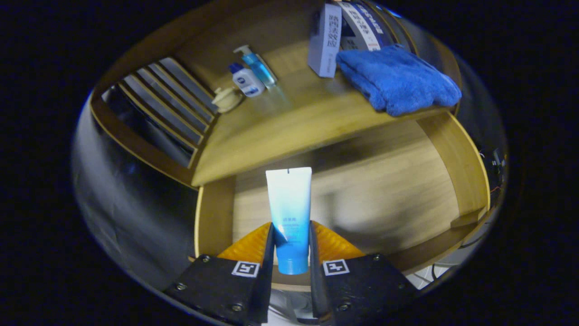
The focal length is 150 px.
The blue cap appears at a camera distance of 27.2 centimetres.
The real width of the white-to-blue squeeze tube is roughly 3.4 centimetres.
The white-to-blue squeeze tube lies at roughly 12.2 centimetres from the camera.
